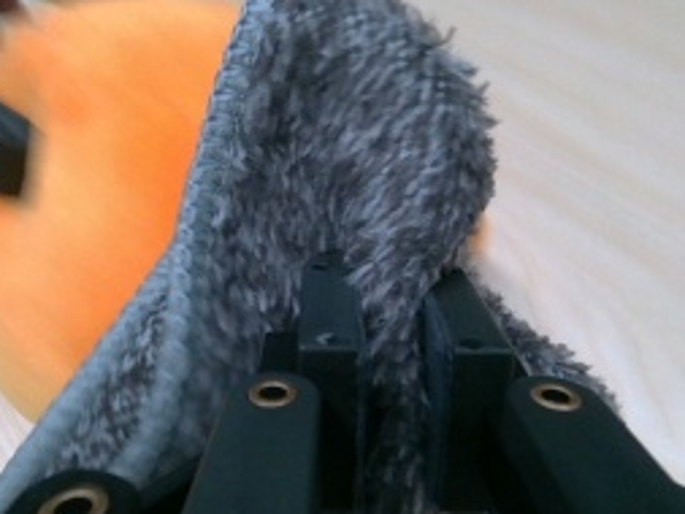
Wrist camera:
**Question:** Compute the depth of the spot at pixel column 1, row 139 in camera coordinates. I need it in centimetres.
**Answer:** 11.5

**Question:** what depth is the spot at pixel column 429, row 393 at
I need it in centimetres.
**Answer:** 8.1

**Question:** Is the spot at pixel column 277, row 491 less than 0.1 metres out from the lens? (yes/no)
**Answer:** yes

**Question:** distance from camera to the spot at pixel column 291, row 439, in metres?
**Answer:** 0.060

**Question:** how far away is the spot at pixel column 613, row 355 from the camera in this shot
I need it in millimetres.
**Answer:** 183

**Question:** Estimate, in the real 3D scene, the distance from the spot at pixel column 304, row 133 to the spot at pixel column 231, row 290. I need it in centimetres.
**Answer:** 2.8

